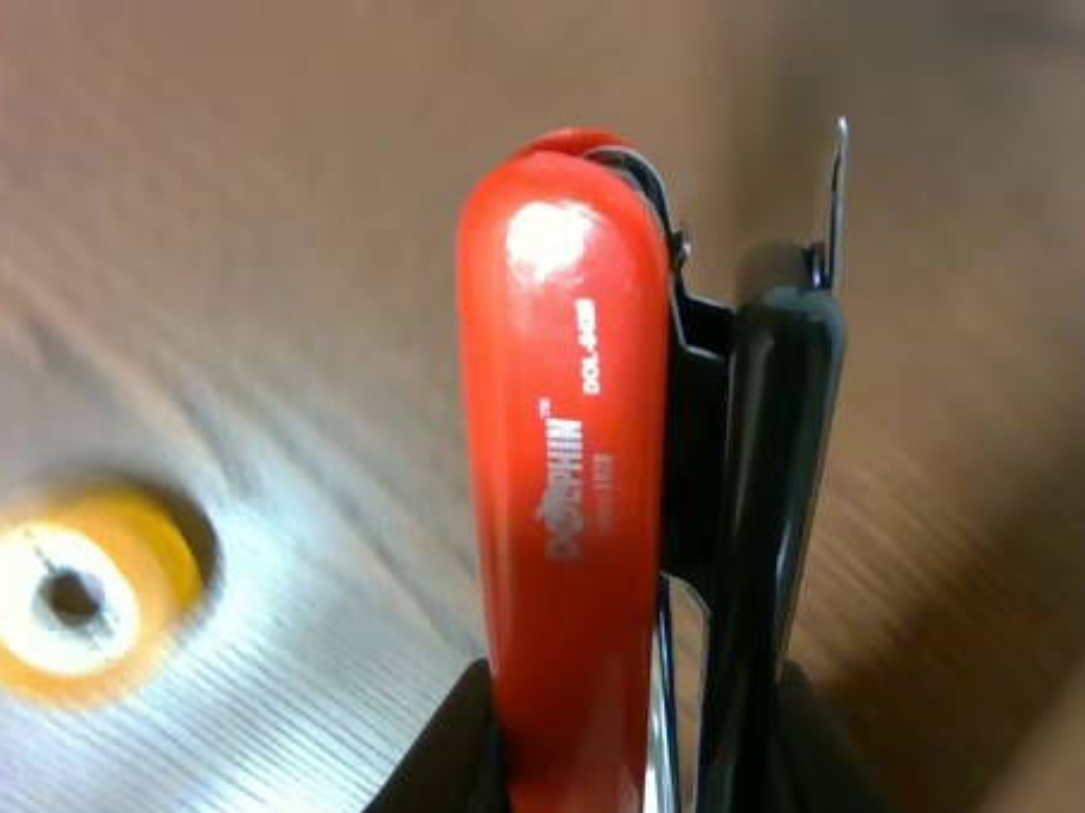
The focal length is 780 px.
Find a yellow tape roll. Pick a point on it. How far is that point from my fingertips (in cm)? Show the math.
Where the fingertips would meet: pixel (618, 705), depth ≈ 9.5 cm
Yellow tape roll: pixel (72, 589), depth ≈ 21.7 cm
Forward = object depth - fingertip depth = 21.7 - 9.5 = 12.2 cm
Right of the fingertips ≈ -15.5 cm
Down from the fingertips ≈ 1.1 cm
Distance = √(forward² + right² + down²) = √(12.2² + (-15.5)² + 1.1²) = 19.8 cm
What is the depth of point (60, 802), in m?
0.232
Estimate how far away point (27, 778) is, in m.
0.230
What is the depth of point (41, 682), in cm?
20.9
